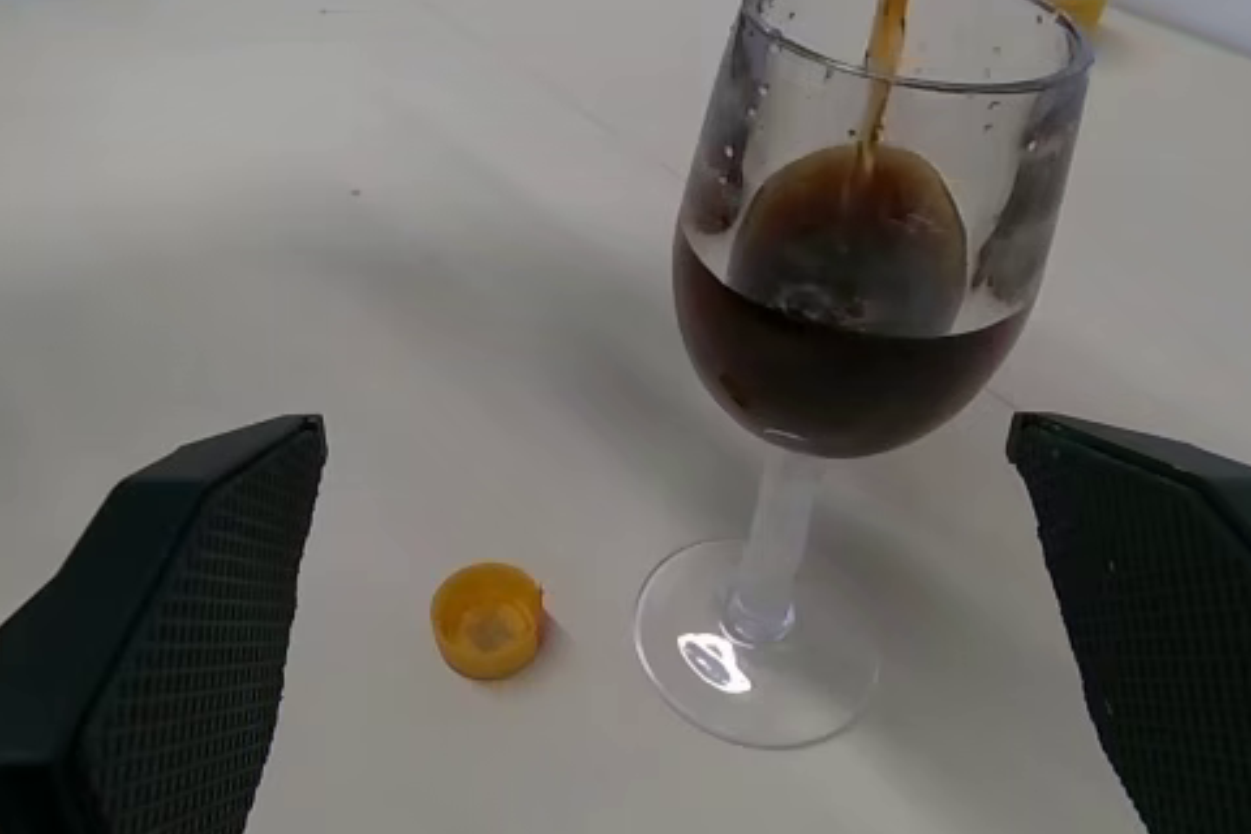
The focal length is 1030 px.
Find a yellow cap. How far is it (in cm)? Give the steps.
Location: (486, 608)
Endpoints: (487, 564), (487, 678)
Size in pixels = 678 - 564 = 114 px
True size: about 3.1 cm
Distance from the camera = focal length * true size / size in pixels = 1030 * 3.1 / 114 = 28.0 cm
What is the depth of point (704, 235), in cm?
21.4
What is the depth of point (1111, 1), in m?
0.687
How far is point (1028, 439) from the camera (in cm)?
10.0
